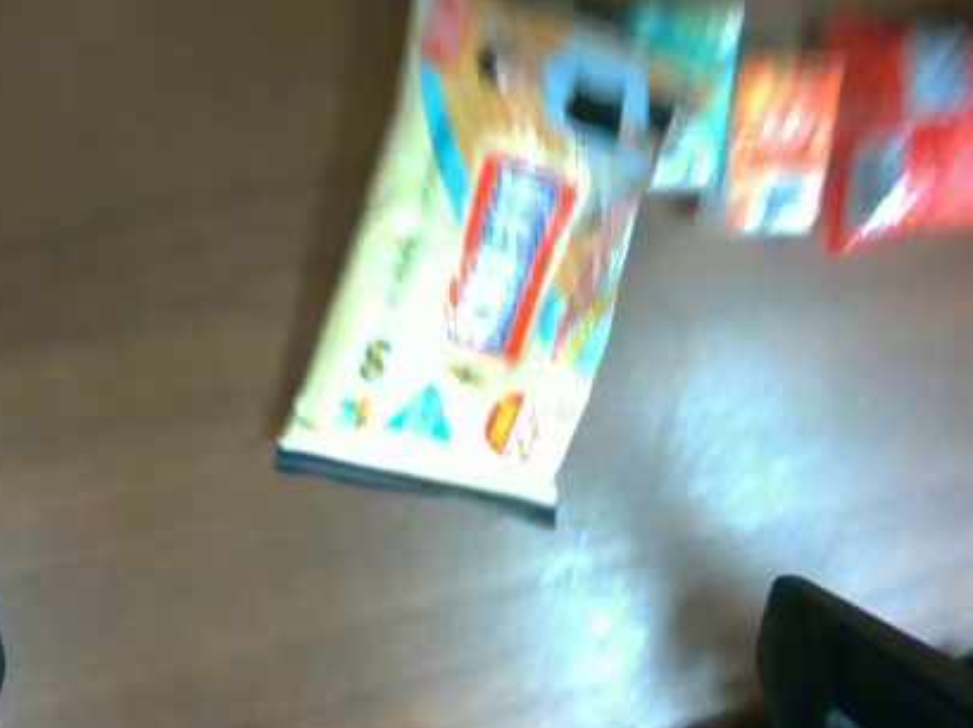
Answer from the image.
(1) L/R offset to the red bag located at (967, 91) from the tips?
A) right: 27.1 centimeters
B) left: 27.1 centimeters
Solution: A
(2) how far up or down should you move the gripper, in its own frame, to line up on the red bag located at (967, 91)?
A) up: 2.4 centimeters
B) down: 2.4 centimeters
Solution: A
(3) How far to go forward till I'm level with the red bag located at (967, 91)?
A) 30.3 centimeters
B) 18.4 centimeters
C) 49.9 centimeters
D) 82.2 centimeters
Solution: A
